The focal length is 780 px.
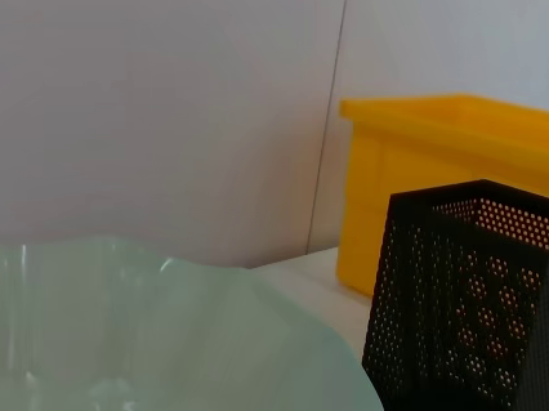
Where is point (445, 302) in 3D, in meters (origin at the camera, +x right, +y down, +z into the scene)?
(0.065, 0.037, 0.300)

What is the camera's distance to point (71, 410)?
331 millimetres

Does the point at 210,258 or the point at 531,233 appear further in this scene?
the point at 210,258

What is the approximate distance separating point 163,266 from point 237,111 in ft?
0.47

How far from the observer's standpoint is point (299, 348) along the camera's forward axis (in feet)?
1.03

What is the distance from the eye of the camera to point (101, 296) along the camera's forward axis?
358 millimetres

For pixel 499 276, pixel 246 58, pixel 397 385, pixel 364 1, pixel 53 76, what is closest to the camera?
pixel 499 276

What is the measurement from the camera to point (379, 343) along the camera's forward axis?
32.6cm

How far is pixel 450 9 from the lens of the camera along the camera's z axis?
603 mm

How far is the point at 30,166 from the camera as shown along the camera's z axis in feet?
1.29

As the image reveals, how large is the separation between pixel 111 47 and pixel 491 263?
0.23 metres

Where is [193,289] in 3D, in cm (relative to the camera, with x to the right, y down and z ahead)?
(-3.7, 3.8, 35.8)

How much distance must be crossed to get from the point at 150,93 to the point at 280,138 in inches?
4.37

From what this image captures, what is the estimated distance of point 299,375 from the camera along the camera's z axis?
30.0 cm

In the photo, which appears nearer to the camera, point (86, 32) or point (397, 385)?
point (397, 385)

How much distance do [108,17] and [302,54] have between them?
14.5 centimetres

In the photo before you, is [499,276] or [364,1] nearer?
[499,276]

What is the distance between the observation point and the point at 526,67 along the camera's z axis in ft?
2.35

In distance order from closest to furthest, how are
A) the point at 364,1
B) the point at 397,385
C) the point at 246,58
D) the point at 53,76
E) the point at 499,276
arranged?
1. the point at 499,276
2. the point at 397,385
3. the point at 53,76
4. the point at 246,58
5. the point at 364,1

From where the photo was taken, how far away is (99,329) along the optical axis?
0.35m

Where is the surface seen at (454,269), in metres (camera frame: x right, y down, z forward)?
(0.068, 0.024, 0.295)

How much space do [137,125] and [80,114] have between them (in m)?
0.04
